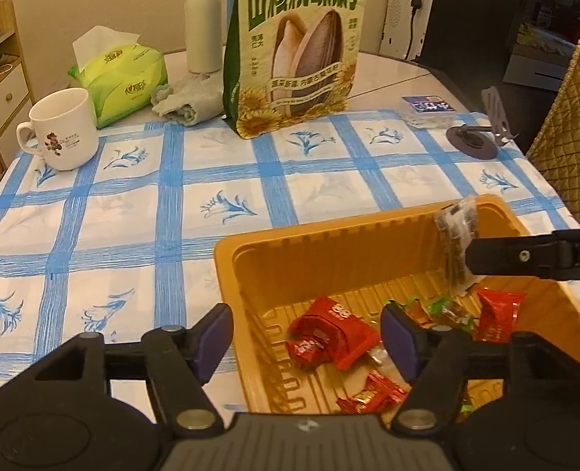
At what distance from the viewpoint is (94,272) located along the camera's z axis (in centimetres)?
32.8

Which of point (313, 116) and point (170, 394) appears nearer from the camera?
point (170, 394)

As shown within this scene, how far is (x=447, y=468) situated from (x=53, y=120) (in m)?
0.471

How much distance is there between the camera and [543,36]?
2.642 metres

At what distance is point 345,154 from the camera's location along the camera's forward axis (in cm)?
47.6

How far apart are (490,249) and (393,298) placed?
175mm

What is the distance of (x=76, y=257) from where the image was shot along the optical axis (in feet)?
1.108

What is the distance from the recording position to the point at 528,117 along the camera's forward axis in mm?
2430

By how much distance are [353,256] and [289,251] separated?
0.057m

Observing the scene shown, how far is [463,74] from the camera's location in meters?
0.893

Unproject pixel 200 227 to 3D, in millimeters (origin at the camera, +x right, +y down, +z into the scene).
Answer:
(-90, -7, 375)

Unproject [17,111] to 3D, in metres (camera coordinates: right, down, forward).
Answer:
(-0.902, -0.390, 0.954)

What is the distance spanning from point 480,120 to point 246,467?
663 mm

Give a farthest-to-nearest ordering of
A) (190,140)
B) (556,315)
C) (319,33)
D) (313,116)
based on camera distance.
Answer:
(313,116) > (190,140) > (319,33) > (556,315)

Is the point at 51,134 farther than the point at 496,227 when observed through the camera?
Yes

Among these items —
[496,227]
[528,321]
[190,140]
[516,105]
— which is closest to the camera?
[528,321]

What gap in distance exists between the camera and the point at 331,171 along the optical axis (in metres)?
0.449

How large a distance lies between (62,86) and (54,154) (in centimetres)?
92.4

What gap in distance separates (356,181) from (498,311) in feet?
0.754

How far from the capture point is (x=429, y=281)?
340mm

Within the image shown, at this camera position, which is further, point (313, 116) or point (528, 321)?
point (313, 116)

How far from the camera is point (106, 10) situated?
91.5 cm

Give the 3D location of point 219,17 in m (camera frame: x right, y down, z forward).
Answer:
(-0.124, -0.367, 0.558)
